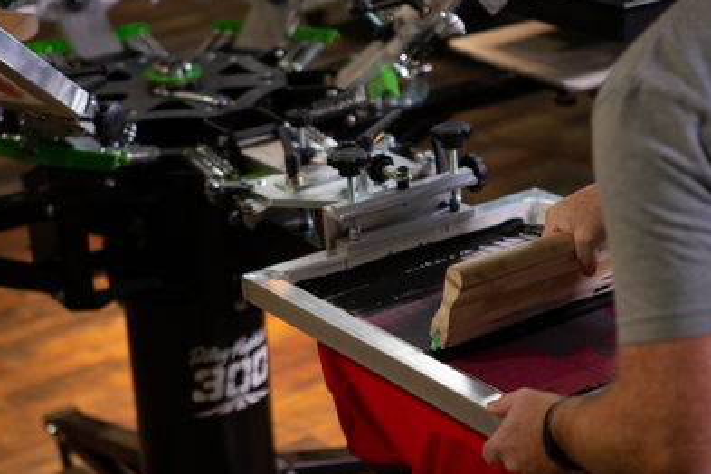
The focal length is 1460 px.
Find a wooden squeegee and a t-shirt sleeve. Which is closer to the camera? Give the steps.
Wooden squeegee: at (514, 288), depth ≈ 180.3 cm
T-shirt sleeve: at (672, 218), depth ≈ 138.0 cm
Comparison: 138.0 < 180.3
Closer: t-shirt sleeve
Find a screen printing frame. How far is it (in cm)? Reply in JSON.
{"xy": [380, 341], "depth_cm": 179.0}
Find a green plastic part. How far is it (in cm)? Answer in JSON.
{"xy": [53, 154], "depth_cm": 228.1}
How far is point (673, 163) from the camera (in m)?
1.38
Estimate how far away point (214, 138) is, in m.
2.39
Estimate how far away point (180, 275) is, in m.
2.46
